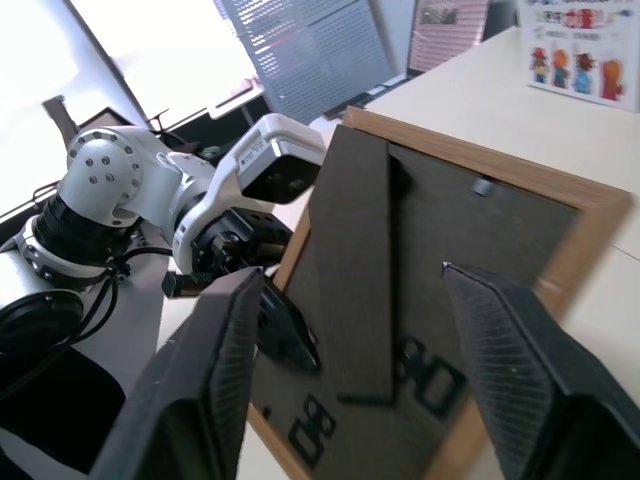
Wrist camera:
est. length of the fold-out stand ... 5.0 in
